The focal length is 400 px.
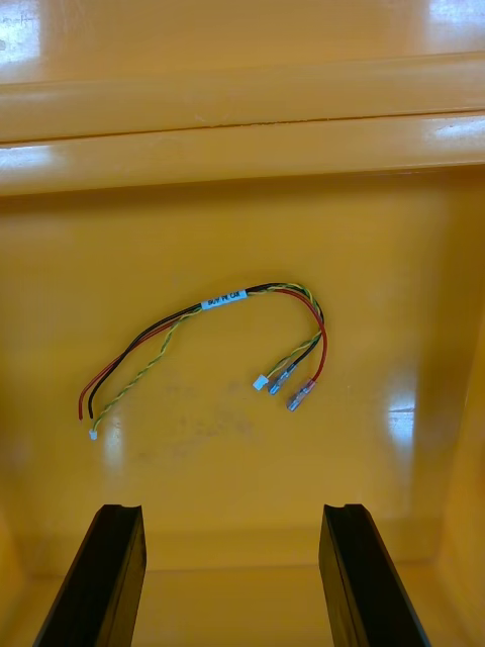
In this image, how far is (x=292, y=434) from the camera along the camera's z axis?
242 millimetres

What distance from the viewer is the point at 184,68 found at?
0.551 feet

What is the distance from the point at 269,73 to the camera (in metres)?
0.115

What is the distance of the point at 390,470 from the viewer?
0.832 ft

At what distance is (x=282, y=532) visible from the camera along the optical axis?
0.274 metres

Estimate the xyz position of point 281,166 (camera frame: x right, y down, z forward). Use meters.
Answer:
(0.015, -0.049, 0.124)

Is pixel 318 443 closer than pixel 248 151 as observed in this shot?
No

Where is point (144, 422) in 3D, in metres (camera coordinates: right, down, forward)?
(-0.053, 0.059, 0.238)

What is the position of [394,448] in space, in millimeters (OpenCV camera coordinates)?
(100, 78, 247)

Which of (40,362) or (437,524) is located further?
(437,524)

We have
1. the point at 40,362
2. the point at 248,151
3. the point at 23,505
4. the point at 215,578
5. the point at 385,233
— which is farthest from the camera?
the point at 215,578

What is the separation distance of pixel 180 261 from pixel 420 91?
12.3 centimetres

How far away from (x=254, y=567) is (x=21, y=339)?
0.225 m

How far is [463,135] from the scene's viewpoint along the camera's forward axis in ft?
0.397

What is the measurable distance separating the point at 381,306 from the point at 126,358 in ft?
0.461

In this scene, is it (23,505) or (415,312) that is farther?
(23,505)

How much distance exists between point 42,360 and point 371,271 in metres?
0.184

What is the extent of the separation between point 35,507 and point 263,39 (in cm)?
30.0

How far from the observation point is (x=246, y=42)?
165mm

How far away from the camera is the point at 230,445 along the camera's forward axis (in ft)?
0.803

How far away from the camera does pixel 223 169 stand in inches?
4.89

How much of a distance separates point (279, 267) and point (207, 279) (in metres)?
0.037

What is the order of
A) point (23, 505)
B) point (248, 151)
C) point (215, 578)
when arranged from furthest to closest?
point (215, 578) > point (23, 505) > point (248, 151)
